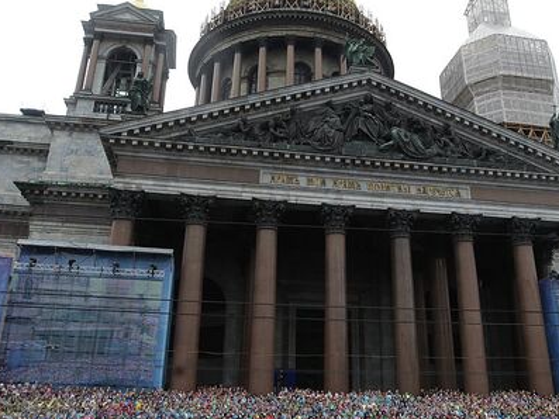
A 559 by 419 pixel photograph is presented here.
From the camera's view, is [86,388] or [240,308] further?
[240,308]

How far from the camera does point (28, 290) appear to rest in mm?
22027

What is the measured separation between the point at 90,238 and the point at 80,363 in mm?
9015

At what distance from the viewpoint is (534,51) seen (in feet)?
152

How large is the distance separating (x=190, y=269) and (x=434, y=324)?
11.0 metres

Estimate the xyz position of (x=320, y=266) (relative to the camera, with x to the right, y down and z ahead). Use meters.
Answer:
(2.12, 2.95, 30.61)

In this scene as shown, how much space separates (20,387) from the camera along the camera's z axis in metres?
19.4

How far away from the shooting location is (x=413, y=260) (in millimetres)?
29945

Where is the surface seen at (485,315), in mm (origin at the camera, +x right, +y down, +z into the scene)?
(10565, 5460, 30019)

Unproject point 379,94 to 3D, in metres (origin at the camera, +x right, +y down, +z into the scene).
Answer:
(4.55, -5.21, 26.99)

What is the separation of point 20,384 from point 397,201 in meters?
16.1

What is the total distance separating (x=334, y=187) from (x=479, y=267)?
10.9 metres

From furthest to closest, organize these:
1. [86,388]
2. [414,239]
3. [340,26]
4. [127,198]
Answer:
[340,26] > [414,239] > [127,198] > [86,388]

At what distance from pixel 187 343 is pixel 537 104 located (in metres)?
34.7

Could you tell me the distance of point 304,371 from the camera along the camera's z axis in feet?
86.1

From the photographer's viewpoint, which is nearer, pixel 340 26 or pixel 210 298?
pixel 210 298

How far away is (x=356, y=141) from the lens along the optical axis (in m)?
26.4

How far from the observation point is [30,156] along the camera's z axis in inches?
1285

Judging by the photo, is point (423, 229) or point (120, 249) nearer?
point (120, 249)

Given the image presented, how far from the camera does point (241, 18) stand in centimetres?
4384

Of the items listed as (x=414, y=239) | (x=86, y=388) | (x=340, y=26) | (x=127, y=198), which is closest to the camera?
(x=86, y=388)

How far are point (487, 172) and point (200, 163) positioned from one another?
12.7 metres

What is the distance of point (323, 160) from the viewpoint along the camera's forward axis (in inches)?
1005
